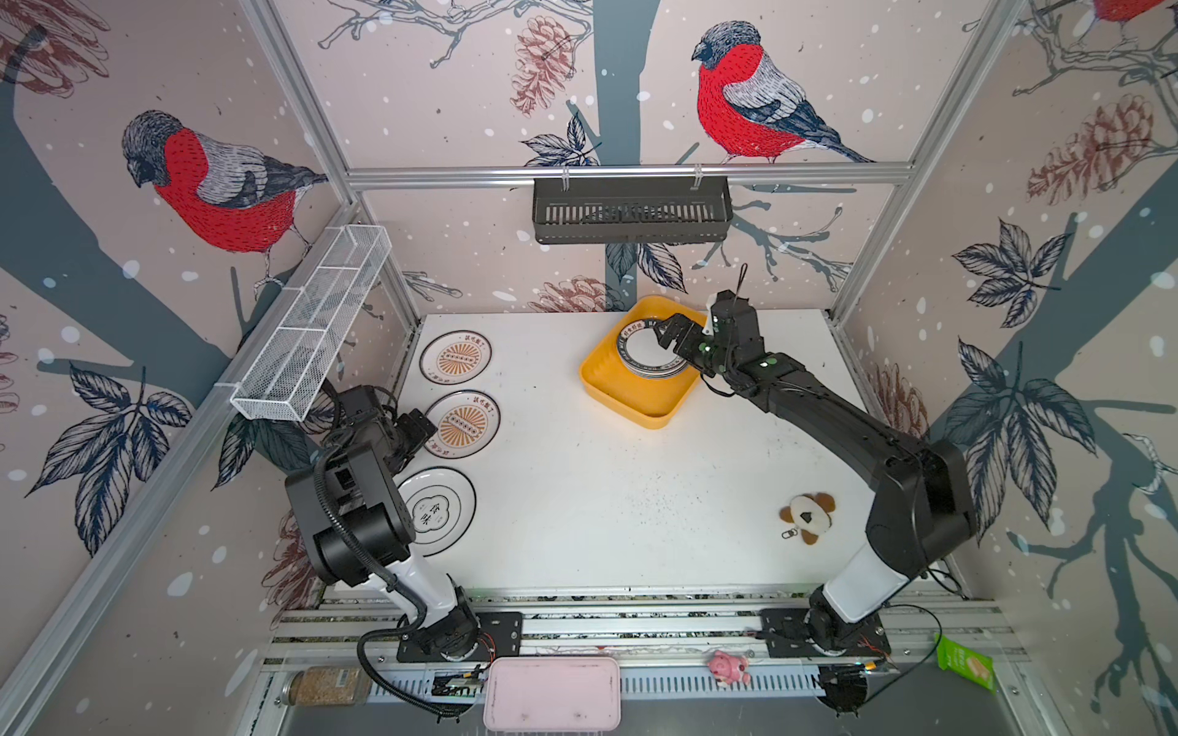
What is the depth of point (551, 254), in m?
1.128
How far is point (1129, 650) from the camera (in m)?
0.572
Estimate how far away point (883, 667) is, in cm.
70.3
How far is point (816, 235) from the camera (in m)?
1.086
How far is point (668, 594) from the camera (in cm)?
80.8
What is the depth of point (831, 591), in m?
0.640
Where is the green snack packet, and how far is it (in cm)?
(980, 668), 70.3 cm
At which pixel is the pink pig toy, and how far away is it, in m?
(727, 670), 0.690 m
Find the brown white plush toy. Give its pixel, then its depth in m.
(810, 514), 0.844 m
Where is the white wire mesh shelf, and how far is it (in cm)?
(313, 313), 80.8 cm
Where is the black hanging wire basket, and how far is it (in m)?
(564, 211), 0.951 m
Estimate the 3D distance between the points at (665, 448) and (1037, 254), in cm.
69.8
